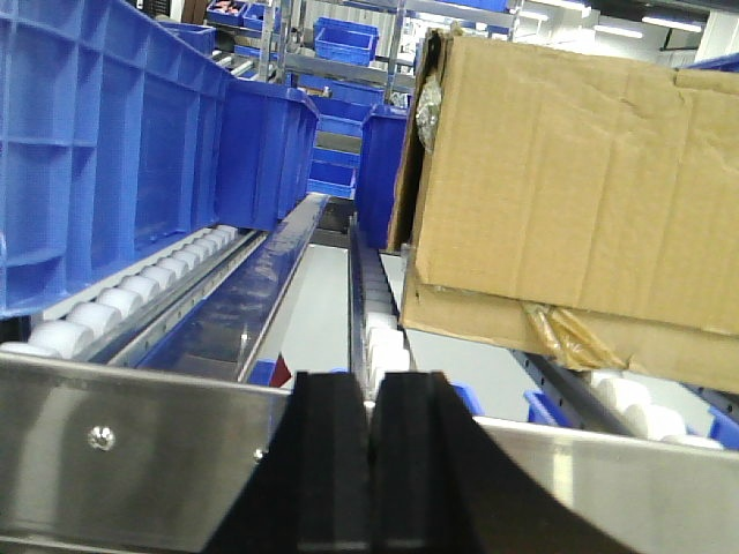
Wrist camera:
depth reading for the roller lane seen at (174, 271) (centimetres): 50.0
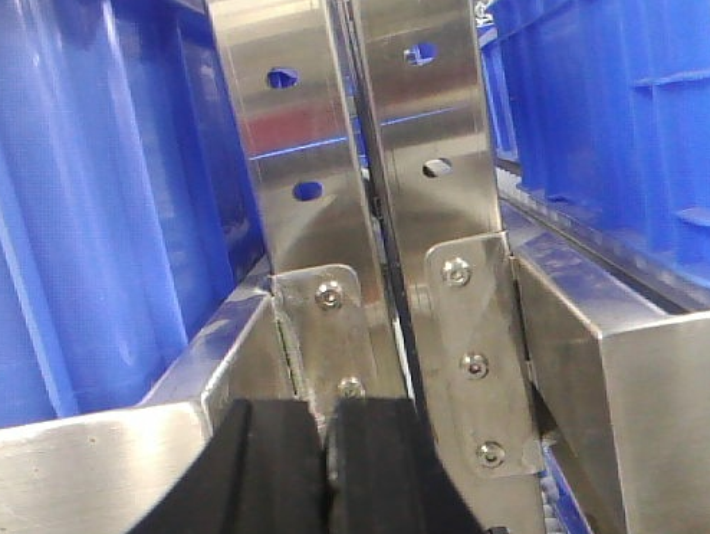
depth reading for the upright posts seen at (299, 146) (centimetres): 30.7
